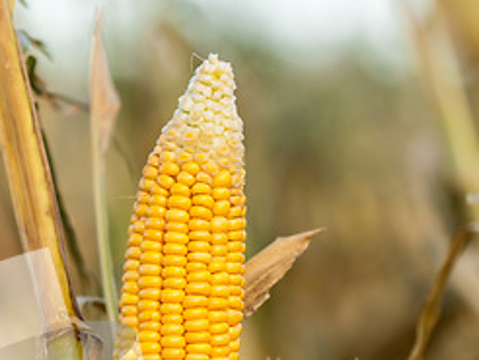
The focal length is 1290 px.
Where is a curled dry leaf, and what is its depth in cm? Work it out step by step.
Pixel: (102, 92)
Edge pixels: (98, 16), (104, 154)
Size in the image = √((104 - 98)² + (154 - 16)²) = 138 px
Real size ≈ 6.9 cm
Distance = focal length · real size / size in the image = 1290 · 6.9 / 138 = 64.5 cm
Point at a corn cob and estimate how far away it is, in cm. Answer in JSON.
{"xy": [187, 250], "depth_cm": 53.1}
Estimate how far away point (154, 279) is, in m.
0.532
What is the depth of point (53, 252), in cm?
54.7
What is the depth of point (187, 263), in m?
0.531
